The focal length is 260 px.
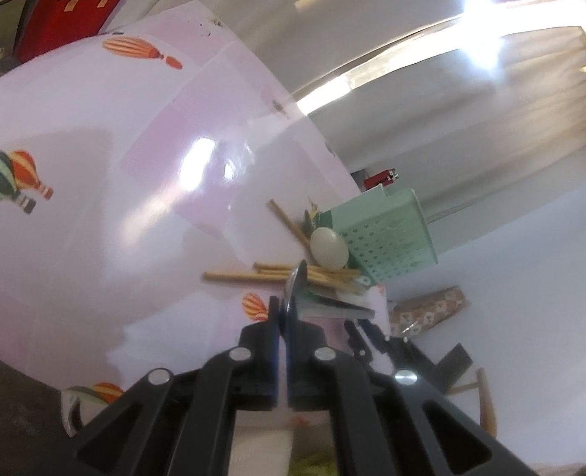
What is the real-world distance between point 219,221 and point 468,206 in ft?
5.935

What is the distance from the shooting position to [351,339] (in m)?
0.297

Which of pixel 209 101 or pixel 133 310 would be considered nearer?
pixel 133 310

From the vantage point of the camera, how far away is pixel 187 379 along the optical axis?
0.068 meters

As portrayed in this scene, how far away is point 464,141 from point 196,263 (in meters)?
1.644

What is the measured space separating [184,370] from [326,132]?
1.299 metres

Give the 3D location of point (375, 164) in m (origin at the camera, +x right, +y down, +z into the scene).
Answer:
(0.469, -0.418, 1.383)

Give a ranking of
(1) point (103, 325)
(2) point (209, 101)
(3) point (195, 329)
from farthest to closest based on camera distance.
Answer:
(2) point (209, 101) > (3) point (195, 329) > (1) point (103, 325)

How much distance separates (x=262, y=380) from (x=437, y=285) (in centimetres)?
202.0

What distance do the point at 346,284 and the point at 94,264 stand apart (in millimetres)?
305

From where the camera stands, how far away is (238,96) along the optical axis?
1.012 feet

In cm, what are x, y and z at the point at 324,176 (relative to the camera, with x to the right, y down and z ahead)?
(6.1, -11.8, 48.7)

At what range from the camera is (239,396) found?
64 millimetres

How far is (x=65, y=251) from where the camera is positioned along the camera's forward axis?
8.9 cm

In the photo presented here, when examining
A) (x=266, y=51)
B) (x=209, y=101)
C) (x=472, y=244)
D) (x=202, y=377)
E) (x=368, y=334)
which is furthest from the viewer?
(x=472, y=244)

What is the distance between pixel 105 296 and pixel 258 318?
117 millimetres

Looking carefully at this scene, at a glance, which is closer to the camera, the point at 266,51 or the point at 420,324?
the point at 266,51

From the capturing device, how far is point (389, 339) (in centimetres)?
29.4

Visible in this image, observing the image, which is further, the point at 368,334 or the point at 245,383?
the point at 368,334

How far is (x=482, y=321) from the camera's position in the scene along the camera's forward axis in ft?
4.954

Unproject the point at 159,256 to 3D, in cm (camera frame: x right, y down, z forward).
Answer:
(-7.9, 1.1, 13.9)

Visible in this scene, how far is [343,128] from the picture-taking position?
1.217 m

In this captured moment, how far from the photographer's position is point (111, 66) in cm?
13.8
